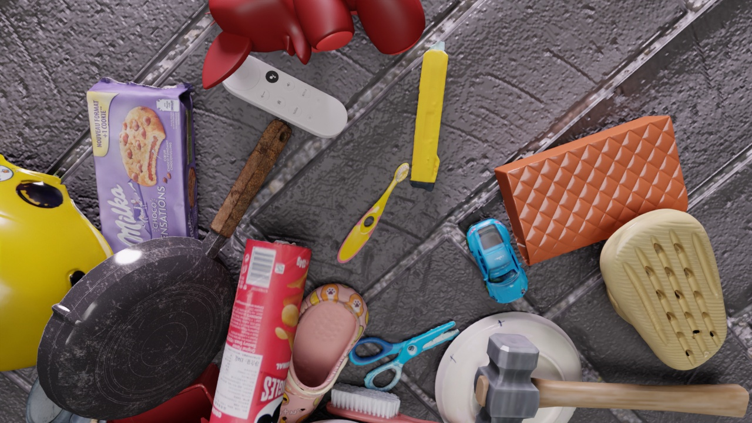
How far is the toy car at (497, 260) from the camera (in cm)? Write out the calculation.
Edge pixels: (480, 221), (514, 300)
Real span across the view ≈ 9.7 cm
Span in pixels = sqrt((514 - 480)^2 + (300 - 221)^2) = 86 px
Focal length ≈ 540 px
Distance = focal length * real span / span in pixels = 540 * 9.7 / 86 = 60.9 cm
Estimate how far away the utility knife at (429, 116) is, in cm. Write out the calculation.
Edge pixels: (437, 41), (424, 189)
Real span across the view ≈ 15.6 cm
Span in pixels = sqrt((437 - 424)^2 + (189 - 41)^2) = 149 px
Distance = focal length * real span / span in pixels = 540 * 15.6 / 149 = 56.5 cm
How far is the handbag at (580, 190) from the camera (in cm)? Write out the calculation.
Edge pixels: (508, 217), (678, 158)
Real span across the view ≈ 19.0 cm
Span in pixels = sqrt((678 - 508)^2 + (217 - 158)^2) = 180 px
Distance = focal length * real span / span in pixels = 540 * 19.0 / 180 = 57.0 cm
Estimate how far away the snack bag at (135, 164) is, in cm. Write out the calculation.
Edge pixels: (104, 77), (123, 249)
Real span across the view ≈ 17.8 cm
Span in pixels = sqrt((123 - 104)^2 + (249 - 77)^2) = 173 px
Distance = focal length * real span / span in pixels = 540 * 17.8 / 173 = 55.6 cm
